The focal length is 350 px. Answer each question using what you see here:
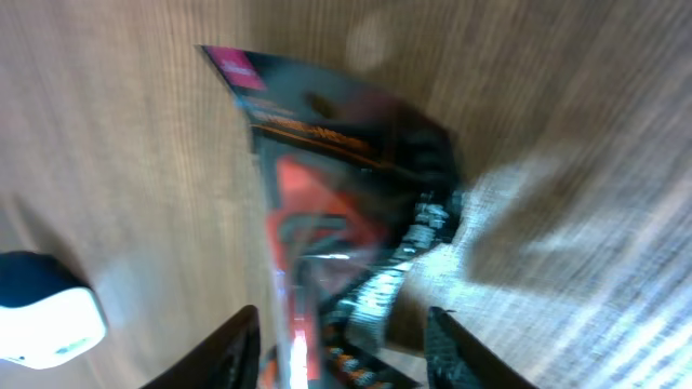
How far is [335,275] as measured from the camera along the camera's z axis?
0.10 m

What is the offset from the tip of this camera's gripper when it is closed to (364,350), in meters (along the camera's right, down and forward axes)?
(0.008, 0.020, 0.026)

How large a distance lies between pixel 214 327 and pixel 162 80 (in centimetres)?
15.1

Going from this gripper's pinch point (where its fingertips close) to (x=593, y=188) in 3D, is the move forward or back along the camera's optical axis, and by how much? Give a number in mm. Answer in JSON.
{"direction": "back", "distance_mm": 18}

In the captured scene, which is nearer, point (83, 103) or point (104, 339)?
point (83, 103)

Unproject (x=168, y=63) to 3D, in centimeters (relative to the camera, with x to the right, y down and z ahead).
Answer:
(-6.8, -5.1, 13.7)

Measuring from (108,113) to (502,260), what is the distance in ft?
0.63

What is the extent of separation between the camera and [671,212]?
0.07m

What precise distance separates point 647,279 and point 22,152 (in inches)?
15.30

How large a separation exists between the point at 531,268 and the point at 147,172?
17.9 centimetres

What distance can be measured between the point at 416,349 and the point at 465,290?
0.04m

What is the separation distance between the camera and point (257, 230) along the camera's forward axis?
0.493 ft

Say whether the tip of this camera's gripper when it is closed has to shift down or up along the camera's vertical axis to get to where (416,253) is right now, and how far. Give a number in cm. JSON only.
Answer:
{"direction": "up", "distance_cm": 2.0}

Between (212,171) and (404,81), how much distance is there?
0.10m

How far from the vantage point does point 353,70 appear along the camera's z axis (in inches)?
3.77

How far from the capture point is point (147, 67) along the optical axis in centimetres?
14.4

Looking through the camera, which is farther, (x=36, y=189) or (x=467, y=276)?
(x=36, y=189)

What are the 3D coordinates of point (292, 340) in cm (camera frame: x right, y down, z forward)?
(-1.5, 4.3, 10.2)

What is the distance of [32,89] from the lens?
217 millimetres

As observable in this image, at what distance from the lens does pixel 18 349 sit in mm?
318

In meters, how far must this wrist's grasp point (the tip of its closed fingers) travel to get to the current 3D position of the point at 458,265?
0.04

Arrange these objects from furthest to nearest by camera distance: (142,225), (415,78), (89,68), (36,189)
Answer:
1. (36,189)
2. (142,225)
3. (89,68)
4. (415,78)

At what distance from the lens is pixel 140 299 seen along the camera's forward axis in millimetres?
275

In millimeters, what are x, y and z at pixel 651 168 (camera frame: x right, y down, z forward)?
(62, -5, 70)

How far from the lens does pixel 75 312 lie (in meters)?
0.34

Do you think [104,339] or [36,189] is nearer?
[36,189]

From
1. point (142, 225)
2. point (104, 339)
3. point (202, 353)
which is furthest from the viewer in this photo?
point (104, 339)
